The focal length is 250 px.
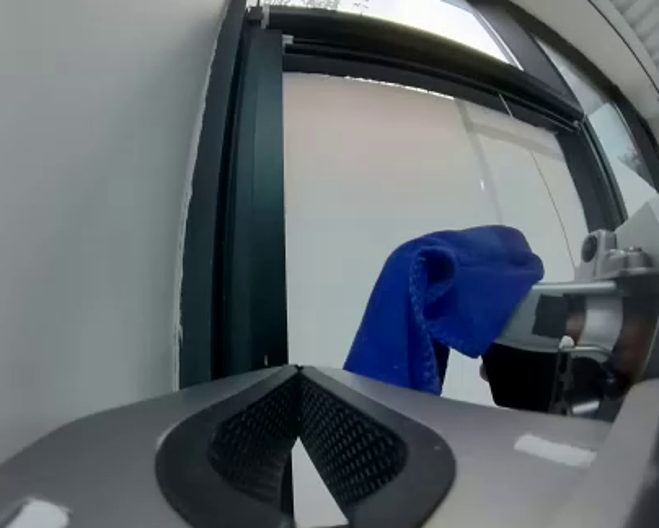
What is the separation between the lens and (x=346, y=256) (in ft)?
1.030

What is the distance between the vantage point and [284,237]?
211 mm

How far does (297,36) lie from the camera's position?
0.292 metres

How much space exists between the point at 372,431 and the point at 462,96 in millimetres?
627

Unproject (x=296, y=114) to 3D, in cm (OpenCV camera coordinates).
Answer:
(-4.7, -23.5, 34.5)

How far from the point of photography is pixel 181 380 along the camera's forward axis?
162 mm

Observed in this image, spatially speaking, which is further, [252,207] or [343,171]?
[343,171]

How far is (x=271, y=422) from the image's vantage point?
85mm

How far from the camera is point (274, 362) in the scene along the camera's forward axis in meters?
0.185

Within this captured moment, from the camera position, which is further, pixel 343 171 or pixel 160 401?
pixel 343 171

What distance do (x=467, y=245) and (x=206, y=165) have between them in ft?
0.718

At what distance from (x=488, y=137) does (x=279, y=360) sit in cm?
56.8

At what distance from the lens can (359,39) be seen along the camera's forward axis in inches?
12.38

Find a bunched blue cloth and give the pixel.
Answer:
(444, 303)

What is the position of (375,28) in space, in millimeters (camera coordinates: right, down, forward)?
(91, -382, 306)

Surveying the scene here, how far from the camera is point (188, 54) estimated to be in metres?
0.171

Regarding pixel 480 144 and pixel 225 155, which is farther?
pixel 480 144

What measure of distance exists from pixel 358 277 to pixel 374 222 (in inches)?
3.20
